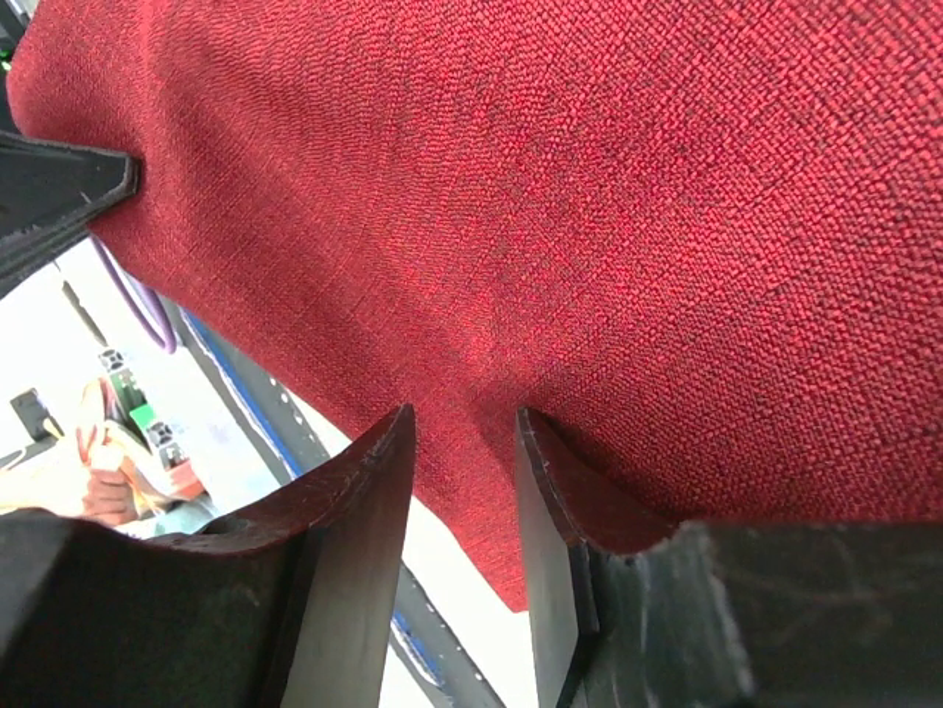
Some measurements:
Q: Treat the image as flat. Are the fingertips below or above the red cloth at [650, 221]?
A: below
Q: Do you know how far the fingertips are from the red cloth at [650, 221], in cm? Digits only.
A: 7.5
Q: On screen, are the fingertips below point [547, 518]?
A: no
